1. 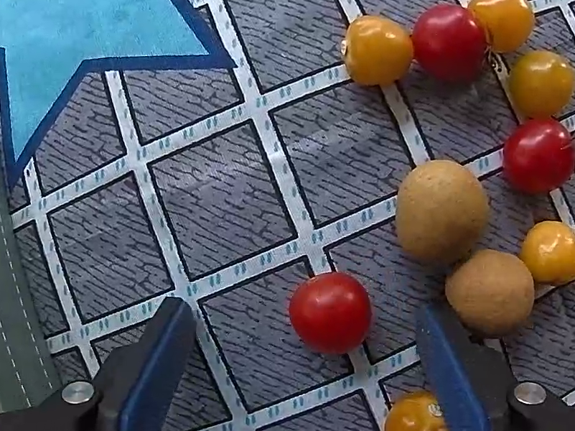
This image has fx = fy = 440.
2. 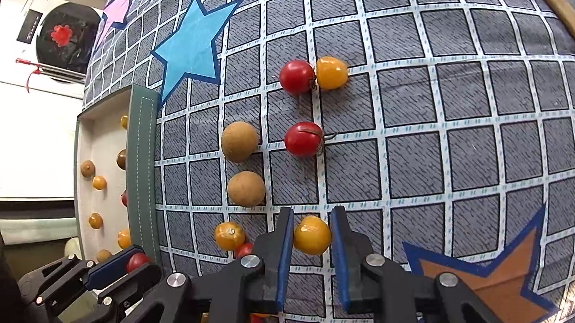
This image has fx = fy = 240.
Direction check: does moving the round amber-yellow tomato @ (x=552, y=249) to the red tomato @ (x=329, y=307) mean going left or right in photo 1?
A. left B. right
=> A
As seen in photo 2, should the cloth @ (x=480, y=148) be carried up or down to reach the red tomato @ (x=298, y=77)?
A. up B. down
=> A
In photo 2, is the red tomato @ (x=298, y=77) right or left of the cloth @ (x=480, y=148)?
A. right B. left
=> B
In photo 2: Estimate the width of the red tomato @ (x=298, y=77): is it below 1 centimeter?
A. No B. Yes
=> A
